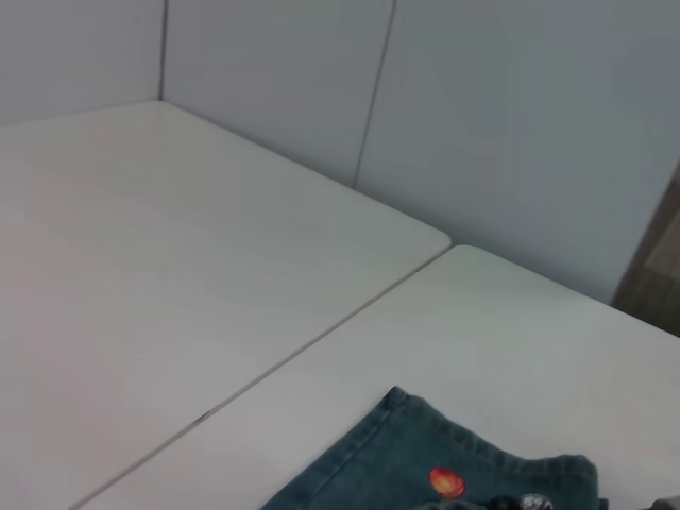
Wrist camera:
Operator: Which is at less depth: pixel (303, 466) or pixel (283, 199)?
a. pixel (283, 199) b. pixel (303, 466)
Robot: b
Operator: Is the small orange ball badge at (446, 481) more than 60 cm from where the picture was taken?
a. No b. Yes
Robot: a
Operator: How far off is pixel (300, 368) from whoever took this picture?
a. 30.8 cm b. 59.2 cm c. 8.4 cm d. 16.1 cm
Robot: b
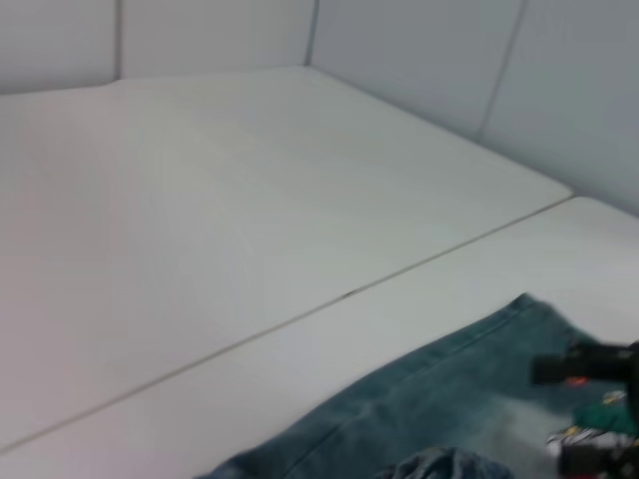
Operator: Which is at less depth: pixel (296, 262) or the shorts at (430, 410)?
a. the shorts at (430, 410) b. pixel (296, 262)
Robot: a
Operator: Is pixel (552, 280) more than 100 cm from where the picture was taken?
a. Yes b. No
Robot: b
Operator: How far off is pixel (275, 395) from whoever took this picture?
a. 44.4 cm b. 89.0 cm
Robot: a
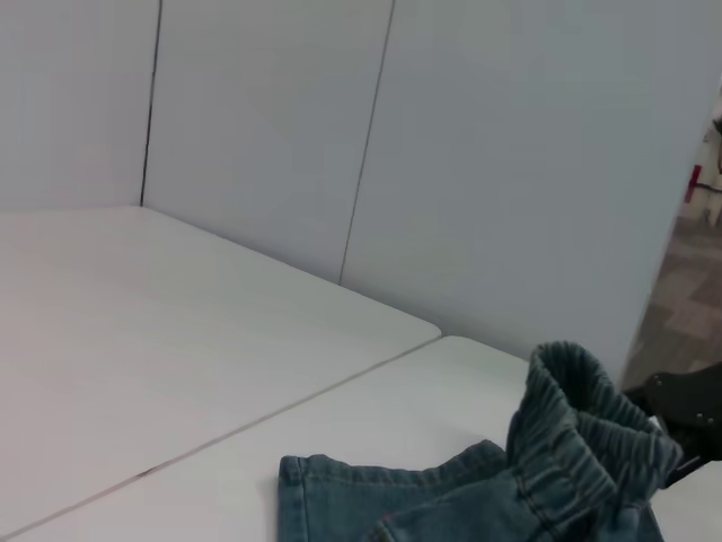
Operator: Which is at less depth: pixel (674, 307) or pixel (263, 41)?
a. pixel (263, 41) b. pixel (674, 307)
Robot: a
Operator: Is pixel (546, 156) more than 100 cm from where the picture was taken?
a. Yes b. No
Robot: b
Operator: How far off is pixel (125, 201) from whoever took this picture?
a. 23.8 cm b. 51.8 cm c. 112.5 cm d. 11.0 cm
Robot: c
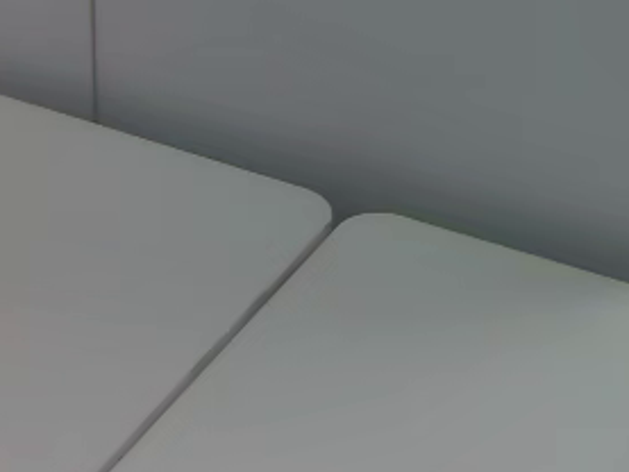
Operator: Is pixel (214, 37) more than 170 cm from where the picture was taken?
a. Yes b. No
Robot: b
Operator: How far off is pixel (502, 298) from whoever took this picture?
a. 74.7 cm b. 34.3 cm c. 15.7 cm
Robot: a
